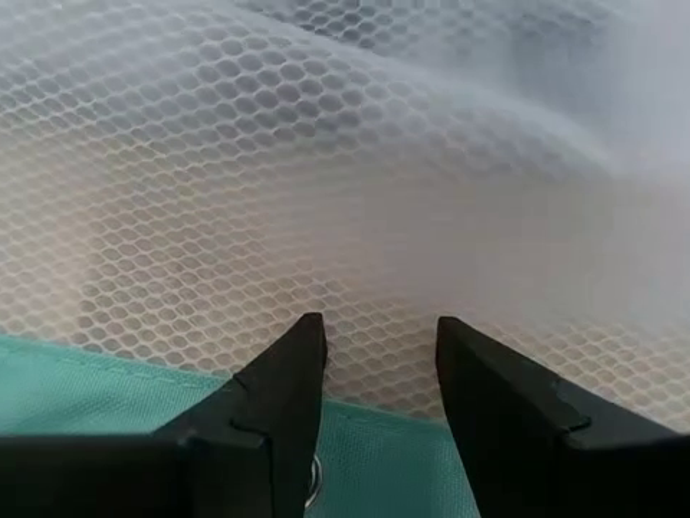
Operator: Quick one: depth of the point at (75, 300)?
Robot: ~4.5 inches
Operator: The point at (213, 364) is less than 8 inches from camera, true?
Robot: yes
Operator: From this vantage point, how far off is the point at (230, 335)?
Robot: ~4.4 inches
Operator: What depth would a depth sensor at the camera report for the point at (388, 81)?
Robot: ~4.3 inches
Operator: How far would I have to move to get from the point at (388, 81) to the point at (230, 335) in a straight line?
Robot: ~2.8 inches
Operator: Could you estimate how far the point at (212, 307) is from the camera?
Robot: ~4.4 inches
